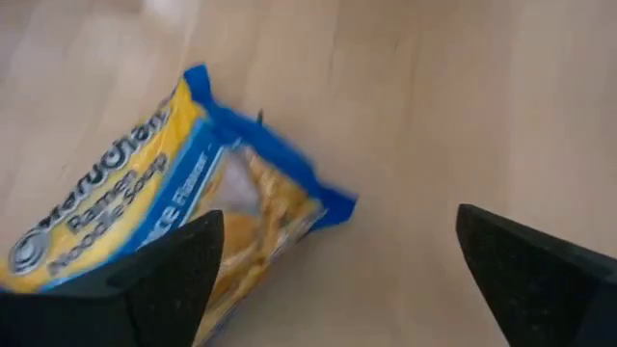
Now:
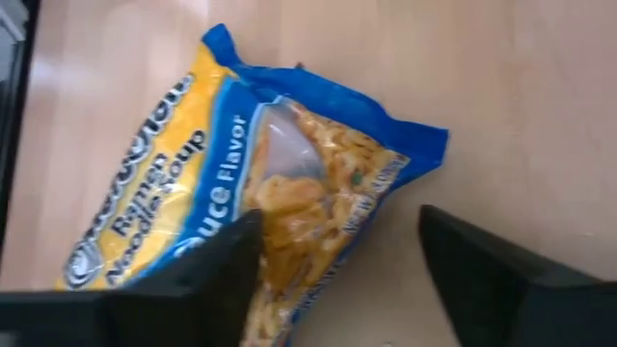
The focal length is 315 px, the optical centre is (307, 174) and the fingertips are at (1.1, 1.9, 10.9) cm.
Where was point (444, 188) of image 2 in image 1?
[348, 241]
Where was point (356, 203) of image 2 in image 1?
[281, 240]
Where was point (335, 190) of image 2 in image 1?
[266, 227]
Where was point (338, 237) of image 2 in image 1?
[263, 266]
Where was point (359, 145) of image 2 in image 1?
[292, 193]
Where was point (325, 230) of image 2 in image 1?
[254, 258]
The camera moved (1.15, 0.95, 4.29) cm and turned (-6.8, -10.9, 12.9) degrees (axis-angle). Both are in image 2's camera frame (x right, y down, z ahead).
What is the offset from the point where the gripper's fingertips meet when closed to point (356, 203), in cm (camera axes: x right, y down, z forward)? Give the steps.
Match in image 1: (281, 240)
Lens distortion: too large to triangulate
Estimated depth ≈ 9.3 cm
Right of the camera = (x − centre x) × depth ÷ focal length = (356 − 307) × 9.3 ÷ 315 = 1.4 cm
Down from the camera = (y − centre y) × depth ÷ focal length = (203 − 174) × 9.3 ÷ 315 = 0.9 cm
From the fingertips = (right, down, depth) − fingertips = (1.4, 0.9, 9.3) − (1.1, 1.9, 10.9) = (0.3, -1.0, -1.6) cm
Is that point where the fingertips would close? maybe
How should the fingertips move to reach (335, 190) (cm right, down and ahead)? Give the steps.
Match in image 1: (266, 227)
Lens distortion: small
Corrected for the turn = (266, 227) rotated by (6.8, 10.9, -12.9) degrees = (334, 190)
Parallax in x = 334 − 335 = -1 px, too small to triangulate
Estimated depth ≈ 9.4 cm
Right of the camera = (x − centre x) × depth ÷ focal length = (335 − 307) × 9.4 ÷ 315 = 0.8 cm
Down from the camera = (y − centre y) × depth ÷ focal length = (190 − 174) × 9.4 ÷ 315 = 0.5 cm
From the fingertips = (right, down, depth) − fingertips = (0.8, 0.5, 9.4) − (1.1, 1.9, 10.9) = (-0.3, -1.4, -1.5) cm
Is that point where the fingertips would close? no
